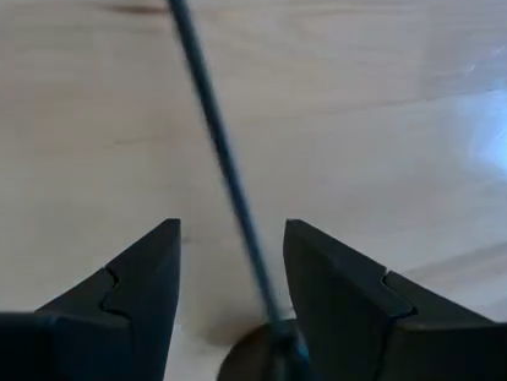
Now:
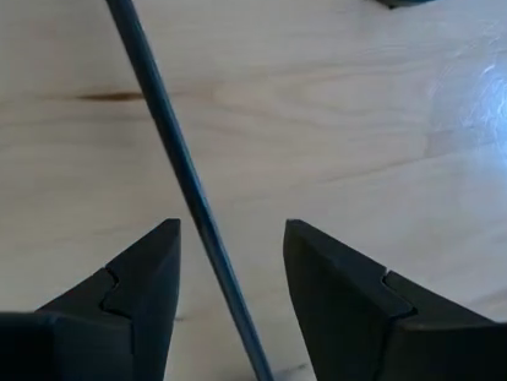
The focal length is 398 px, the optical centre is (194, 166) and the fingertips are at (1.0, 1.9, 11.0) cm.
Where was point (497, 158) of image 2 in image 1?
[486, 109]
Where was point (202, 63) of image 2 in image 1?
out of view
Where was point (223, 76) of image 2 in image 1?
[236, 1]
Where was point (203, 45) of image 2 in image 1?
out of view
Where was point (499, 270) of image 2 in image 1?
[487, 225]
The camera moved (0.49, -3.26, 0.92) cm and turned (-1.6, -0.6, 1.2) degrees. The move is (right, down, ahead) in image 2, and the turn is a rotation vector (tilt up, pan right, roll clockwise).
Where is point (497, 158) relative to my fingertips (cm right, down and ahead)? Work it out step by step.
Same point in image 1: (486, 109)
Lens distortion: small
With the camera's turn undone = (486, 109) rotated by (1.6, 0.6, -1.2) degrees = (492, 91)
Parallax in y = 91 - 158 = -67 px
Pixels from centre = 91 - 166 = -75 px
Depth = (focal length * move down - pixels from centre * move ahead) / parallax = (398 * (-3.26) - (-75) * 0.92) / (-67) = (-1297.48 - (-69)) / (-67) = -1228.48 / (-67) = 18.3 cm
Right of the camera: about 14.1 cm
Down from the camera: about -0.4 cm
From the fingertips = (right, down, depth) - fingertips = (14.1, -0.4, 18.3) - (1.0, 1.9, 11.0) = (13.1, -2.3, 7.3) cm
Between the fingers? no
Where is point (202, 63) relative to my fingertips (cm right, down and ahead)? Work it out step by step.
Same point in image 1: out of view, so can't triangulate
Estimated depth: about 11.9 cm
Right of the camera = (x - centre x) * depth / focal length = (202 - 194) * 11.9 / 398 = 0.2 cm
Down from the camera = (y - centre y) * depth / focal length = (63 - 166) * 11.9 / 398 = -3.1 cm
From the fingertips = (right, down, depth) - fingertips = (0.2, -3.1, 11.9) - (1.0, 1.9, 11.0) = (-0.8, -5.0, 0.9) cm
Between the fingers? no
